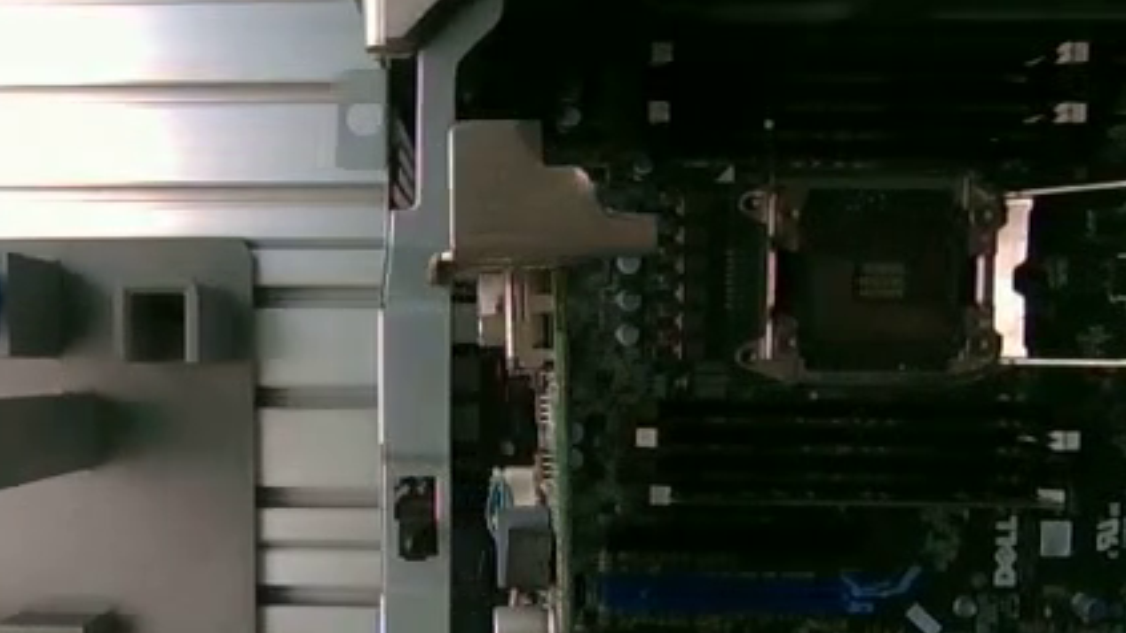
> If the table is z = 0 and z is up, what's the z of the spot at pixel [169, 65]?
0.000 meters
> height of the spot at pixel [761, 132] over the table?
0.016 meters
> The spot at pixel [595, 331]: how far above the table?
0.016 meters
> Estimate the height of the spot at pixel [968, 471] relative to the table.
0.017 meters
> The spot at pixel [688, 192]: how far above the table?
0.016 meters
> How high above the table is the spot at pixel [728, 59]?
0.017 meters
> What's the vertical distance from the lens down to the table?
0.407 meters
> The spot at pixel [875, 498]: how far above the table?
0.017 meters
